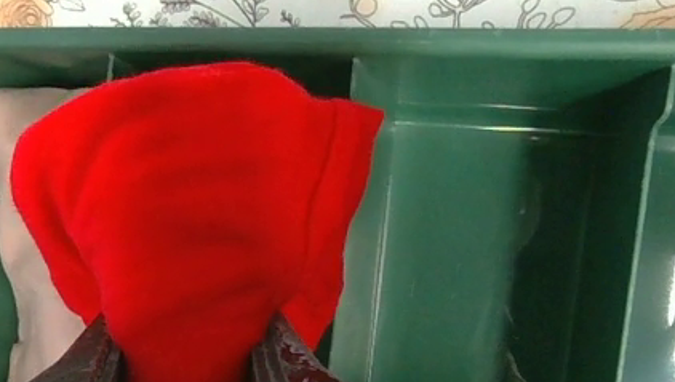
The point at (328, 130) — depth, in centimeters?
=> Close to 13.3 centimeters.
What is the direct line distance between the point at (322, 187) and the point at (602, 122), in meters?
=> That's roughly 0.110 meters.
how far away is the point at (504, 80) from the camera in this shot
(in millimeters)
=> 182 millimeters or so.
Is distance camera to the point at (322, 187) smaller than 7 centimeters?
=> no
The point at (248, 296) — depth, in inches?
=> Somewhere near 4.6 inches.
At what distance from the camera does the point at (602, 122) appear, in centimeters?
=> 21.0 centimeters.
